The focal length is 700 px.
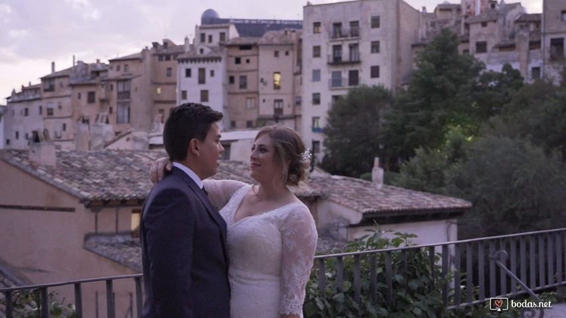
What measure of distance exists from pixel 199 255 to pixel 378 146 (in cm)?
5268

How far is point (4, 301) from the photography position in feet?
12.3

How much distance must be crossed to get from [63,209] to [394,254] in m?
14.1

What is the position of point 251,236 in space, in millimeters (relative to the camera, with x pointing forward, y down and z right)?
(3121, 344, -142)

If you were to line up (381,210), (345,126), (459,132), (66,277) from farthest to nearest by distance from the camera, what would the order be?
1. (345,126)
2. (459,132)
3. (381,210)
4. (66,277)

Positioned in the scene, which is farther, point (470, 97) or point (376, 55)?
point (376, 55)

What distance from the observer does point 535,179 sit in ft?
91.7

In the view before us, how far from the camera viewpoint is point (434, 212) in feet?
77.4

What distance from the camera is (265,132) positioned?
10.8 feet

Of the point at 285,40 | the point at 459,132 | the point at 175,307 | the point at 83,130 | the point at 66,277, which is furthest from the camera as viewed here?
the point at 285,40

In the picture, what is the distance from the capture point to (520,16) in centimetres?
6156

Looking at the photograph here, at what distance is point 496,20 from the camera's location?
58.5m

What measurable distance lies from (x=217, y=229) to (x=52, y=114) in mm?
81382

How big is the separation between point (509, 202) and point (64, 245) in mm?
17742

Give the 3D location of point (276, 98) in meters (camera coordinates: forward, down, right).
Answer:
(70.62, -6.11, -0.67)

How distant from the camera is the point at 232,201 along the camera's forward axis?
3.47 metres

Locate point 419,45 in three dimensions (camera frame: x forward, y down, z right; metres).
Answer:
(62.53, -10.14, 12.12)

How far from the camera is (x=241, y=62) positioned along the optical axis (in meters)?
70.9

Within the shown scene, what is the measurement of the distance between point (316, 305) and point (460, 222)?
24.3 meters

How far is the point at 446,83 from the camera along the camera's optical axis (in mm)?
50375

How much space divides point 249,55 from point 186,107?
68.5 m

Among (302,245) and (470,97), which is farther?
(470,97)

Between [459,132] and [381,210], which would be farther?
[459,132]
